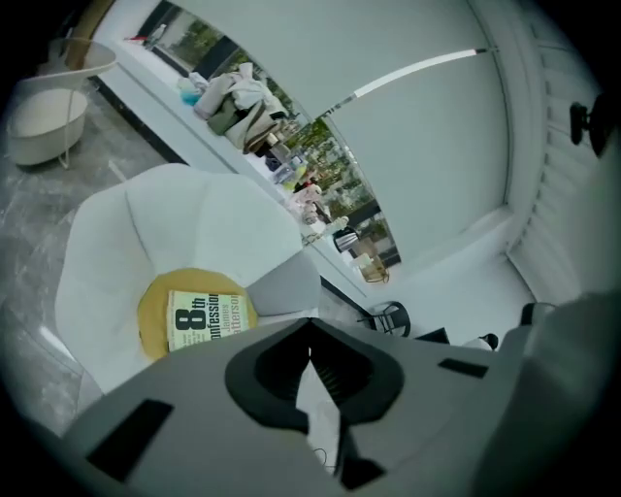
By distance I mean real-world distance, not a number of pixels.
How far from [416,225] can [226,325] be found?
1508 mm

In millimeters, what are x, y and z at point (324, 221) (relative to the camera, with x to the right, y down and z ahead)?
(114, -217, 1220)

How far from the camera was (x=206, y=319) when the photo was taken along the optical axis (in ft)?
1.062

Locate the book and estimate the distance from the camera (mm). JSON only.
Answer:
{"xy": [206, 321], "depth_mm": 321}

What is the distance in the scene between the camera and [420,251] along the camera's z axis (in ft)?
4.518

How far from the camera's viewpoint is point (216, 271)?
47.1 centimetres

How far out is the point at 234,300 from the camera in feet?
1.387

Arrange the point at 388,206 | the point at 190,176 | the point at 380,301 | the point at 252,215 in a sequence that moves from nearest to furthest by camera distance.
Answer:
the point at 190,176 → the point at 252,215 → the point at 388,206 → the point at 380,301

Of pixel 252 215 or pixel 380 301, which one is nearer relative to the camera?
pixel 252 215

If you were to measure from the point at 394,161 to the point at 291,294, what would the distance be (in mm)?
1033

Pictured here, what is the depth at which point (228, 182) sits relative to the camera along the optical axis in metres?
0.456

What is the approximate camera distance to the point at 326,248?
1.101 m

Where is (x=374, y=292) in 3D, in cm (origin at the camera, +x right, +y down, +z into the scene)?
(73.1, 52.7, 158.2)

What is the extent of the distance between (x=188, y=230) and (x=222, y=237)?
0.115 metres

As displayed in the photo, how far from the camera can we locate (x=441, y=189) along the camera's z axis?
922 millimetres

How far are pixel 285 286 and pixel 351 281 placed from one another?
1006 mm

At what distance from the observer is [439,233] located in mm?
1212

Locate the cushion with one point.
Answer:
[152, 296]

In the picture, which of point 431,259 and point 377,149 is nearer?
point 377,149
